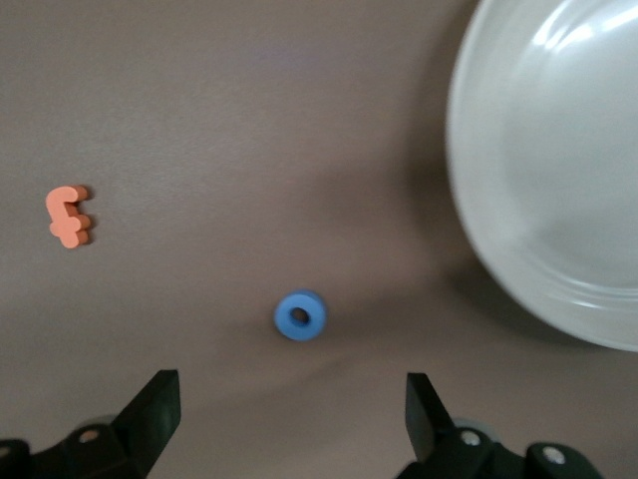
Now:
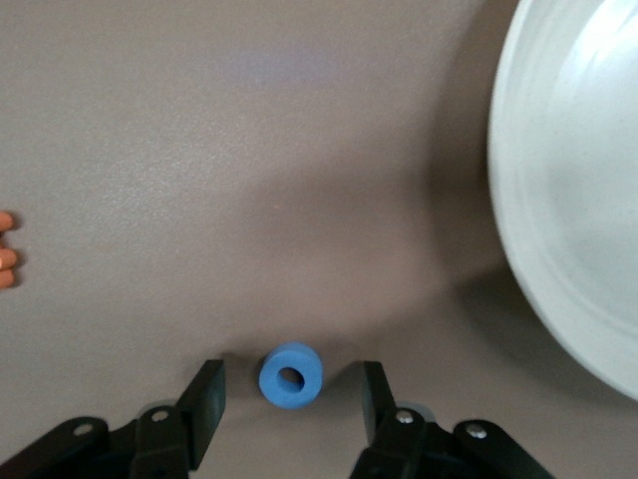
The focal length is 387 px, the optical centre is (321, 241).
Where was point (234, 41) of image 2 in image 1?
[256, 51]
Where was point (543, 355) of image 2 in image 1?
[501, 302]
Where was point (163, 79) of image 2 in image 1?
[201, 81]
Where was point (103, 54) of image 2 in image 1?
[155, 62]
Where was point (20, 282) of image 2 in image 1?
[92, 241]
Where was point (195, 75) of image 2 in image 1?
[226, 78]
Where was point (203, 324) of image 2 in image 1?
[232, 274]
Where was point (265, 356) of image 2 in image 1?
[279, 299]
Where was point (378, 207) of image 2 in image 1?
[369, 182]
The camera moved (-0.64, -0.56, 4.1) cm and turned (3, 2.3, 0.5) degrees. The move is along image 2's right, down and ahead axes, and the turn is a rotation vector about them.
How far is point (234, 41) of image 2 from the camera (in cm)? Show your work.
Same point in image 1: (256, 51)
Lens distortion: small
Corrected for the turn = (256, 51) rotated by (-3, -2.3, -0.5) degrees = (240, 75)
Disparity in y = 75 - 41 = 34 px
Pixels from centre = 75 - 241 = -166 px
Depth = (focal length * move down - pixels from centre * move ahead) / disparity = (387 * (-0.56) - (-166) * 4.1) / 34 = (-216.72 - (-680.6)) / 34 = 463.88 / 34 = 13.6 cm
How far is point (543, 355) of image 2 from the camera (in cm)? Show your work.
Same point in image 1: (501, 302)
Lens distortion: small
Corrected for the turn = (501, 302) rotated by (-3, -2.3, -0.5) degrees = (485, 320)
Disparity in x = 485 - 543 = -58 px
Pixels from centre = 485 - 321 = 164 px
Depth = (focal length * move right - pixels from centre * move ahead) / disparity = (387 * (-0.64) - 164 * 4.1) / (-58) = (-247.68 - 672.4) / (-58) = -920.08 / (-58) = 15.9 cm
